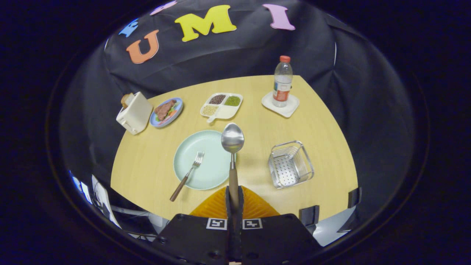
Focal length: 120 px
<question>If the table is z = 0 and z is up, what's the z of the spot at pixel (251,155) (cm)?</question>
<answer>0.0 centimetres</answer>
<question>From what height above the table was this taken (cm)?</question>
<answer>32.3 centimetres</answer>
